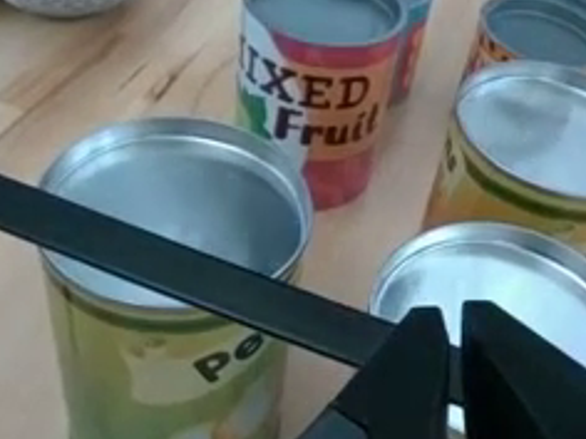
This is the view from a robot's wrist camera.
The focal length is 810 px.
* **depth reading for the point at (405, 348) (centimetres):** 8.8
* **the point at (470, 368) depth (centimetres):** 9.2
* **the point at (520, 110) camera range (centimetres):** 25.2
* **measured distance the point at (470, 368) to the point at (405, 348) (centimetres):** 0.9
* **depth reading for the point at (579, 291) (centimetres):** 20.2
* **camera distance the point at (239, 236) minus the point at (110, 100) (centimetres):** -25.2
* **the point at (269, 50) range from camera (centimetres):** 30.1
